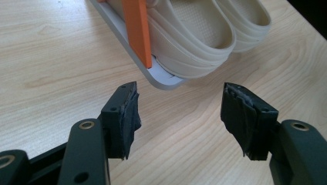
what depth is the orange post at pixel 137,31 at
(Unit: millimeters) 169mm.
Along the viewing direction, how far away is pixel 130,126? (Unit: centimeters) 8.7cm.
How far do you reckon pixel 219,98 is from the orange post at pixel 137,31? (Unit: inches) 5.2in.
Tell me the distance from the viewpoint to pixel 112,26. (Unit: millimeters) 204mm.
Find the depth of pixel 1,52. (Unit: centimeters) 15.3cm.
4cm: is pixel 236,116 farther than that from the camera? Yes.
